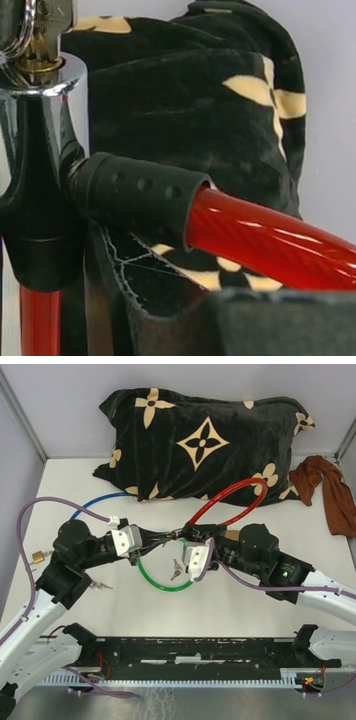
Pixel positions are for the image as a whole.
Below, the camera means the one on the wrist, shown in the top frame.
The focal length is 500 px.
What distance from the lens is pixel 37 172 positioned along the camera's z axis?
10.7cm

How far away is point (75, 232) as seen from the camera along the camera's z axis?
11.9 cm

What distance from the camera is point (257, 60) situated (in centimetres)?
58.3

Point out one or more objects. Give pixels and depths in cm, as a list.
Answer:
- lock (27, 114): 9.9 cm

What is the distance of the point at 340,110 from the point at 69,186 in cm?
58.5

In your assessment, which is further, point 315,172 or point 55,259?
point 315,172

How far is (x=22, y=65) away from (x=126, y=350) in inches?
2.53

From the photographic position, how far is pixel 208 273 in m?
0.492

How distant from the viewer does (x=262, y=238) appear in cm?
10.1

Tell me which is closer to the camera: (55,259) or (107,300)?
(107,300)

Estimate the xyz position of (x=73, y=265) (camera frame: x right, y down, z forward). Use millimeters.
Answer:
(-26, 22, 124)

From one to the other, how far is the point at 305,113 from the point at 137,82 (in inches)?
9.47

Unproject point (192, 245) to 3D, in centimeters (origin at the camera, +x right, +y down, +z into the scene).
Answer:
(0.2, 1.3, 10.5)

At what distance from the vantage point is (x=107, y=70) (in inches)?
20.52

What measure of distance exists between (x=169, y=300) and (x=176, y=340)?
0.027 metres

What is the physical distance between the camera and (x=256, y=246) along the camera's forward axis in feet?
0.331

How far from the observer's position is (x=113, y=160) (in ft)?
0.358

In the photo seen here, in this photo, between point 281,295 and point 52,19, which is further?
point 52,19
